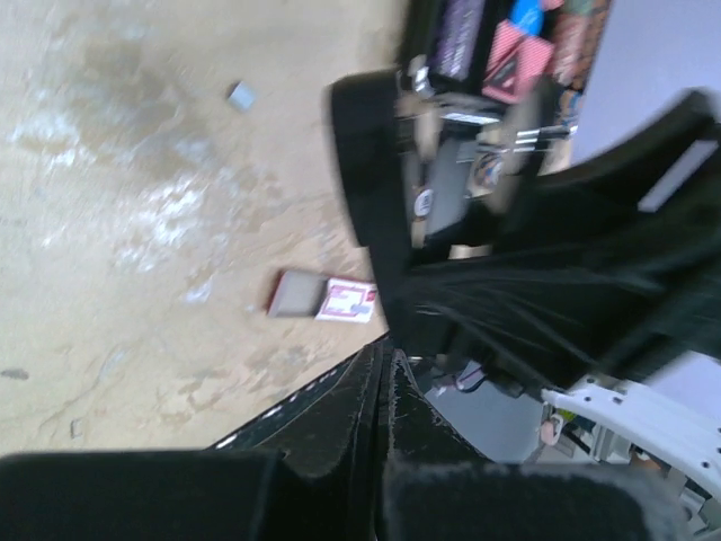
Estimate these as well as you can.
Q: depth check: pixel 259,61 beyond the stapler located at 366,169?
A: yes
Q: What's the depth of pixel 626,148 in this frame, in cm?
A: 18.4 centimetres
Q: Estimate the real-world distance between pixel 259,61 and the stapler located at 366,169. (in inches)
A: 8.0 inches
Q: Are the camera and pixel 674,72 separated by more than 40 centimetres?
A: yes
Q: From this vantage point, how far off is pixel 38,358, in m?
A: 0.306 metres
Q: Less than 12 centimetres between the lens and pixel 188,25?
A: no
